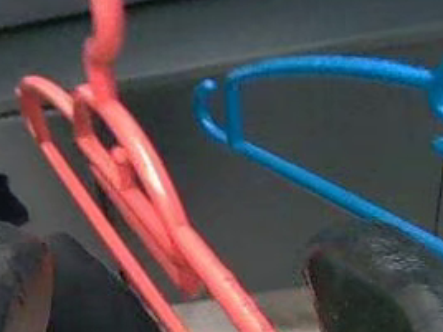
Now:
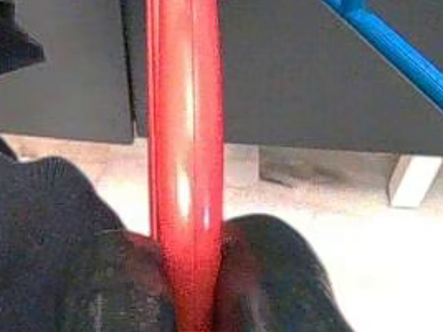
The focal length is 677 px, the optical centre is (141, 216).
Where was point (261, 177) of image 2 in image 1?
out of view
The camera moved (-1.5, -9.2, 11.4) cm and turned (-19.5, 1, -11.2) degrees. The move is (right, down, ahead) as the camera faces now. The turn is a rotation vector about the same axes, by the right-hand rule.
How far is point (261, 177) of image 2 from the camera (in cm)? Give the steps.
In image 1: out of view, so can't triangulate
Depth by eye ≈ 96.3 cm
